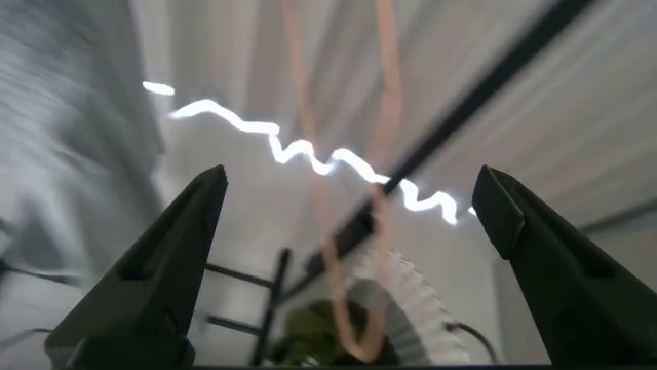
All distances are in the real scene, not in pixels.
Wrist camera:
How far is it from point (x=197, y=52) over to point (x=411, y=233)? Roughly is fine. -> 1.02 m.
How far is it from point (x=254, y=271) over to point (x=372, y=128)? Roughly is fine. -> 0.63 m.
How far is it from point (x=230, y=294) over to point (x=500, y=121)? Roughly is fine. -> 0.99 m.
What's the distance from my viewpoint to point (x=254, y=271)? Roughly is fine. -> 1.07 m.
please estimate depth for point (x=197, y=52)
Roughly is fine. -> 1.08 m.
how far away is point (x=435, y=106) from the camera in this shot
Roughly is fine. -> 1.03 m.
